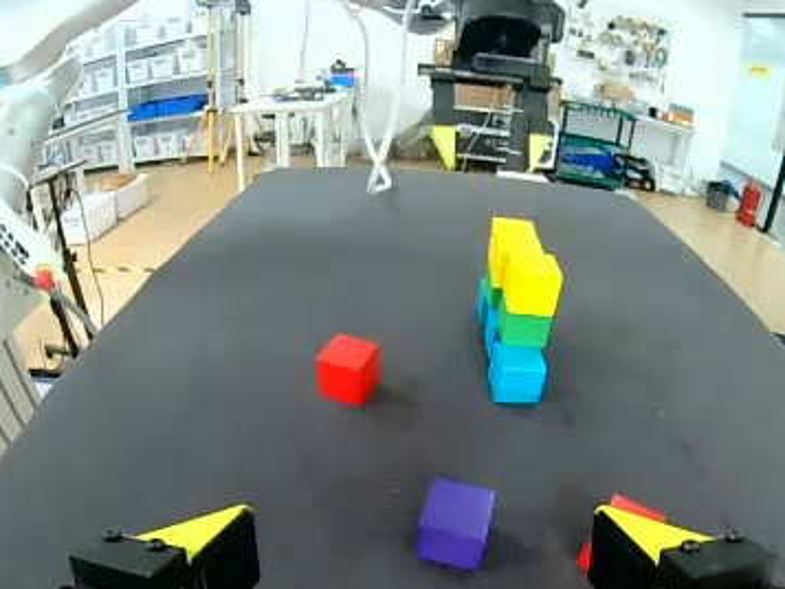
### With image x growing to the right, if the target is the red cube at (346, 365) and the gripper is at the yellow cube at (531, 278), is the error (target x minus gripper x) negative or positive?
Negative

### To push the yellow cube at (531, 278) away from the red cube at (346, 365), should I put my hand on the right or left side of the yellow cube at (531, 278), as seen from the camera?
Left

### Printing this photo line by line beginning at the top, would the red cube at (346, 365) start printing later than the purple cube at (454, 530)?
No

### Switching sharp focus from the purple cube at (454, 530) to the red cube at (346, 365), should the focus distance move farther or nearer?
Farther

